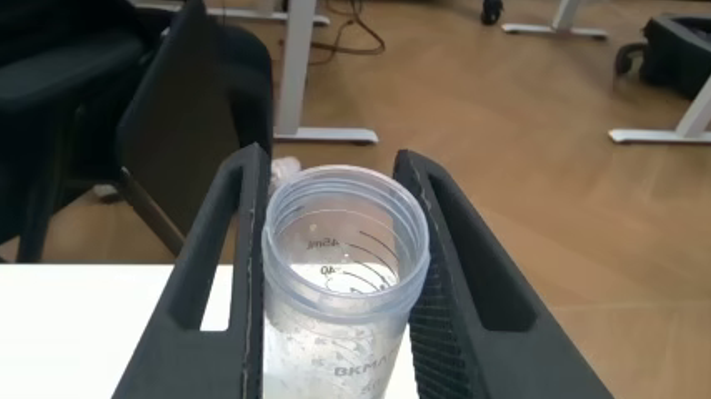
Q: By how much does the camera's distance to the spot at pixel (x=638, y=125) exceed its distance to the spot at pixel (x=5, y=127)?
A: 1.6 metres.
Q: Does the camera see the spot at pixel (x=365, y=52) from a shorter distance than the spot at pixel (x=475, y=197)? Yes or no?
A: No.
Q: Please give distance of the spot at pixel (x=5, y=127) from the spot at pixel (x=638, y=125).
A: 2.2 metres.
